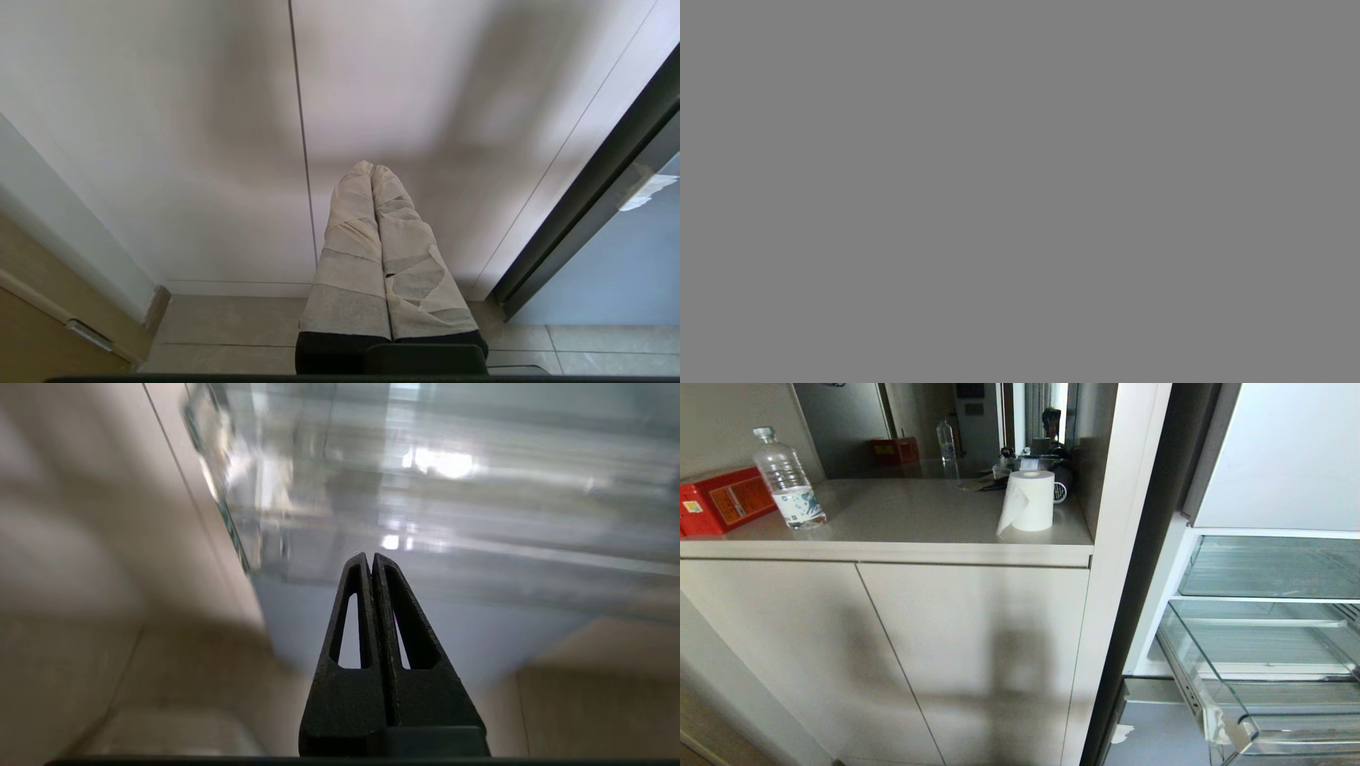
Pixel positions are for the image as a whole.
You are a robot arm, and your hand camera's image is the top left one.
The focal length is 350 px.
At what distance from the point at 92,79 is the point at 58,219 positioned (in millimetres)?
312

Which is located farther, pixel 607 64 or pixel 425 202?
pixel 425 202

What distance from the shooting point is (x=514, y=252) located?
90.2 centimetres

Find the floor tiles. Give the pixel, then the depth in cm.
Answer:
(228,330), 101.0 cm

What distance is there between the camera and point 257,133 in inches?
22.41

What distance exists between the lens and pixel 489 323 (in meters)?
1.07

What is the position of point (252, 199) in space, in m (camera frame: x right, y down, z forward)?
(-0.182, 0.008, 0.704)

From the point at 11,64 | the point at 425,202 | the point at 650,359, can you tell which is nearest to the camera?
the point at 11,64

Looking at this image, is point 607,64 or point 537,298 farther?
point 537,298

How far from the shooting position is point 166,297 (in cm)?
104.2

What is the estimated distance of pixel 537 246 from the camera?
87.2 centimetres

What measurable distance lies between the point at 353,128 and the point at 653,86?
472 mm

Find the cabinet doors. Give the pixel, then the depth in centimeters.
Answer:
(212, 133), 56.9 centimeters

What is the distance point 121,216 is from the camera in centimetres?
73.8

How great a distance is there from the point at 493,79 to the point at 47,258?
31.71 inches

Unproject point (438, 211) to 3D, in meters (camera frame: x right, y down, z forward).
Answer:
(0.211, 0.038, 0.755)

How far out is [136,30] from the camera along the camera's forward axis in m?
0.44

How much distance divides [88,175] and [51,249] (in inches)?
5.91

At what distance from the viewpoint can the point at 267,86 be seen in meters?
0.50
